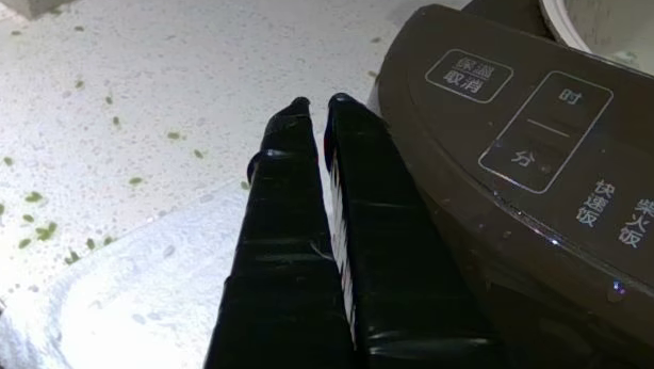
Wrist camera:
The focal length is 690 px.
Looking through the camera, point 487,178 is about 7.3 in away.
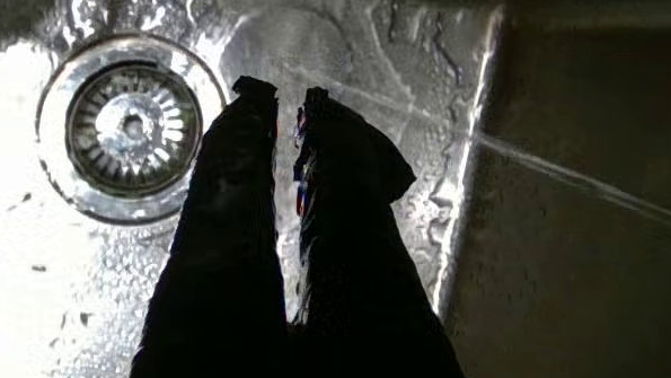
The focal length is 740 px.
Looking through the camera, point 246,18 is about 18.0 in away.
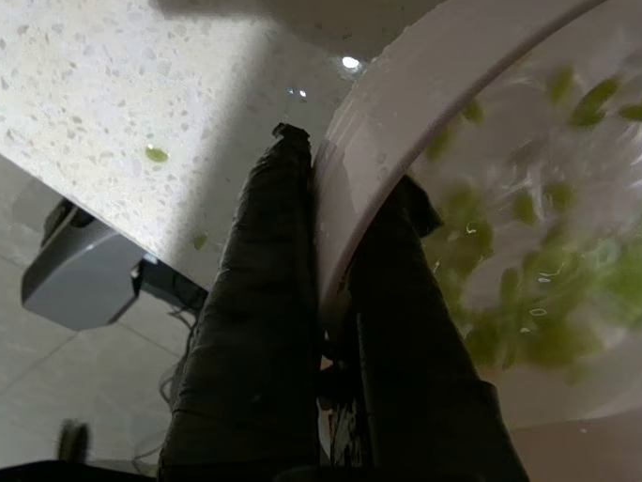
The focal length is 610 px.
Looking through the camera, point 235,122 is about 8.1 in away.
